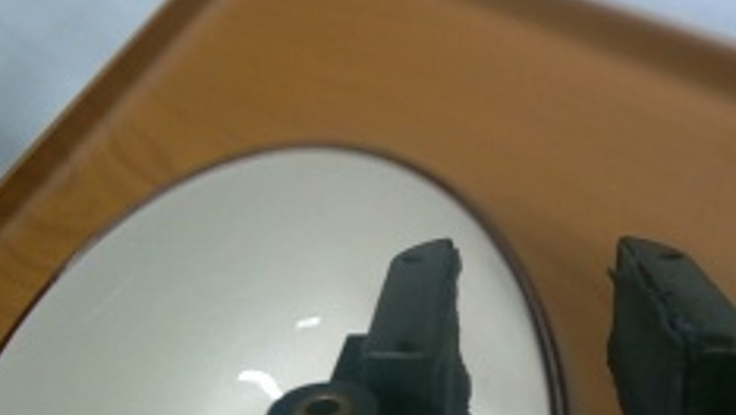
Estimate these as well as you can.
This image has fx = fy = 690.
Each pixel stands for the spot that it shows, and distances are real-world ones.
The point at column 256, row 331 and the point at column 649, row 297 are 8 cm apart.
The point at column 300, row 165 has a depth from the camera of 12 cm.
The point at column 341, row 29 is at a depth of 25 cm.
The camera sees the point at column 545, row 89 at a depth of 19 cm.
